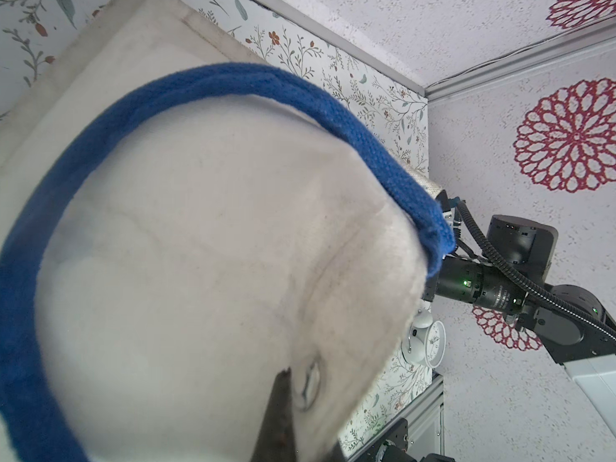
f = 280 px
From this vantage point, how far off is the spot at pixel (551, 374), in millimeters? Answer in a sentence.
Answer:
The spot at pixel (551, 374) lies at roughly 619 millimeters from the camera.
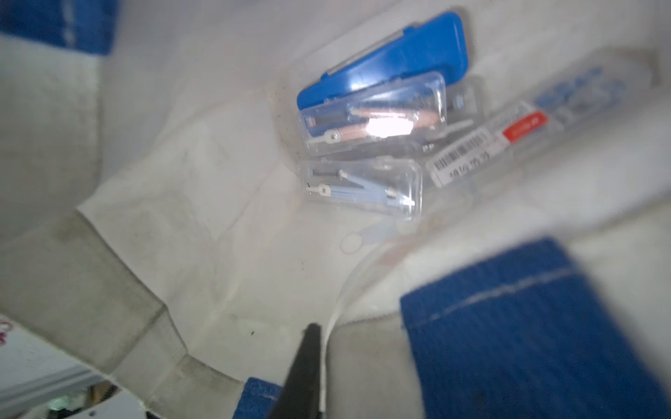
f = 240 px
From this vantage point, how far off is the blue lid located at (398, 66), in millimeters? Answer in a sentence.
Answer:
The blue lid located at (398, 66) lies at roughly 185 millimeters from the camera.
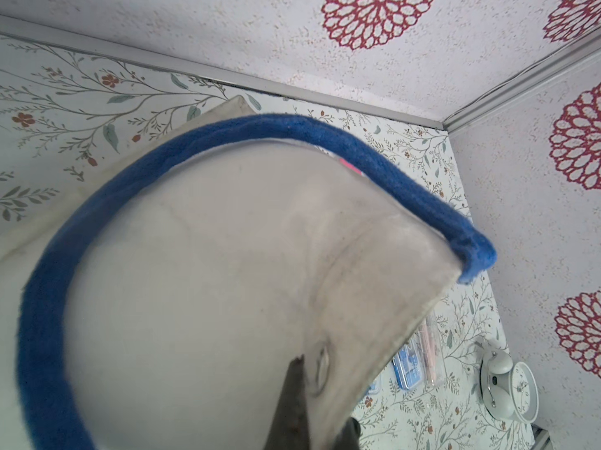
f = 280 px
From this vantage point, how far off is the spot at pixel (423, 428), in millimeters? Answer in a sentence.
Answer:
The spot at pixel (423, 428) lies at roughly 459 millimeters from the camera.
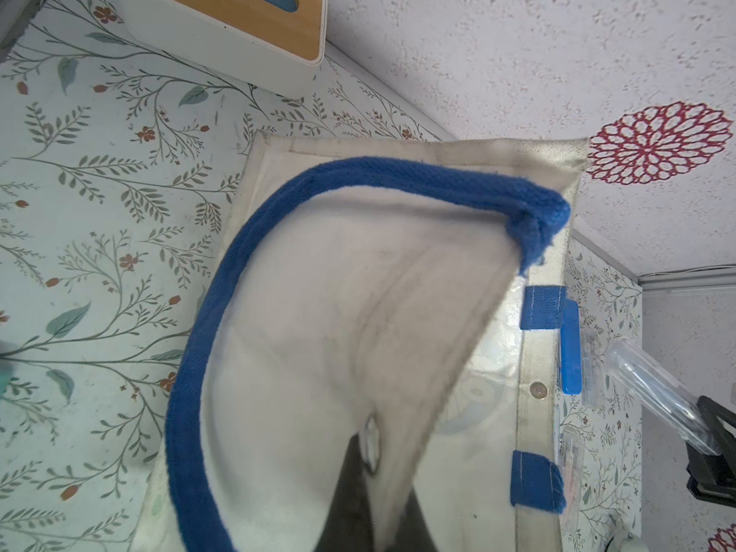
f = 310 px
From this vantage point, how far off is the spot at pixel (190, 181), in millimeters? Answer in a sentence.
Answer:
The spot at pixel (190, 181) lies at roughly 319 millimeters from the camera.
